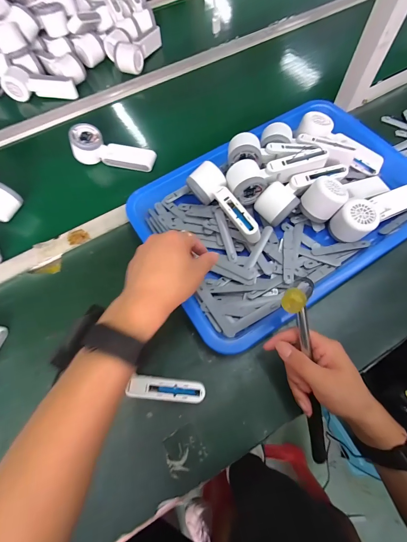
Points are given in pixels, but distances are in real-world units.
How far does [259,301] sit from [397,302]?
20.7 centimetres

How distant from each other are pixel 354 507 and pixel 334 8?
1.588m

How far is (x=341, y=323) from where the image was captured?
14.93 inches

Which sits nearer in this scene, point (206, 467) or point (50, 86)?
point (206, 467)

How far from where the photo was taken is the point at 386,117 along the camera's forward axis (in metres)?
0.543

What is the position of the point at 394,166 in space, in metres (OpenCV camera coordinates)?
(0.349, -0.192, 0.463)

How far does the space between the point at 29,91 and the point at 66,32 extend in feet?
0.647

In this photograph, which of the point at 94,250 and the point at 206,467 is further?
the point at 94,250

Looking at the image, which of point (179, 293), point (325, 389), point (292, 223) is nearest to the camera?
point (179, 293)

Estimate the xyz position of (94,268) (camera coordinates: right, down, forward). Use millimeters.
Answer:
(-195, -5, 454)

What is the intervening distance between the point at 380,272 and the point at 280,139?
285 millimetres

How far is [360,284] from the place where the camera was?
0.397 metres

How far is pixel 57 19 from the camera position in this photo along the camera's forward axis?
64.6cm

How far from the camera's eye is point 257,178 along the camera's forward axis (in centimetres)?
40.7

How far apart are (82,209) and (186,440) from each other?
0.539 metres

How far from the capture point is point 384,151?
0.470 meters

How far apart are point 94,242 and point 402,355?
625mm

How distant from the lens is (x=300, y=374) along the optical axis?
29.5 centimetres

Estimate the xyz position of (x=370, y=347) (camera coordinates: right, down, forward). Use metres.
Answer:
(0.242, 0.112, 0.367)

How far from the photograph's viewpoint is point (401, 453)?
28.1cm

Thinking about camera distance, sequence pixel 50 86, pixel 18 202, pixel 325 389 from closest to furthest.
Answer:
1. pixel 325 389
2. pixel 18 202
3. pixel 50 86

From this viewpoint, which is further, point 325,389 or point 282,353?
point 282,353

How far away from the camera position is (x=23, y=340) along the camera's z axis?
1.356ft
